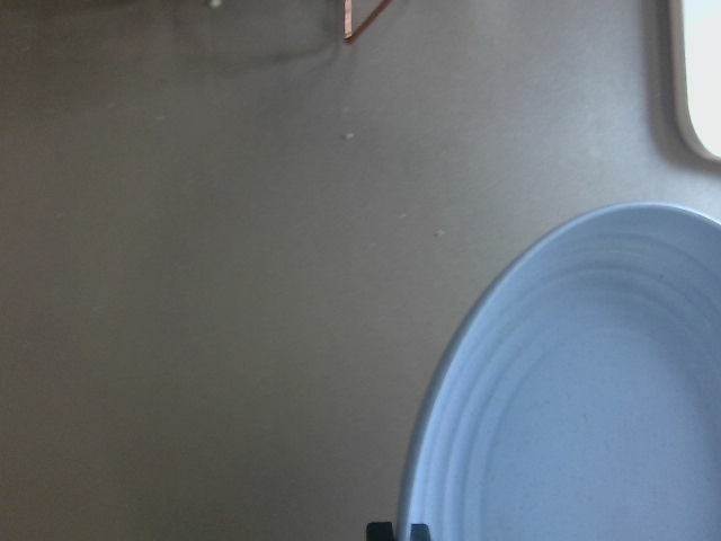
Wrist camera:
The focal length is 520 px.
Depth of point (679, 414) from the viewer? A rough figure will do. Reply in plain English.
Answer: Depth: 8 inches.
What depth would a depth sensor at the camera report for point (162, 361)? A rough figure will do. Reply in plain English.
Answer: The depth is 8 inches.
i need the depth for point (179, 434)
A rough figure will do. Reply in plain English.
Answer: Around 8 inches.
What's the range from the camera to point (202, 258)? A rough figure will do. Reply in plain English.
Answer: Close to 8 inches.
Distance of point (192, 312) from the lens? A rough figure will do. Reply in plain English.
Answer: Depth: 8 inches.
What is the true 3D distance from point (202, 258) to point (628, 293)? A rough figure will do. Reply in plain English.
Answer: The distance is about 7 inches.
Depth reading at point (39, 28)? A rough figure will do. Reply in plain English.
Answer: I'd estimate 8 inches.
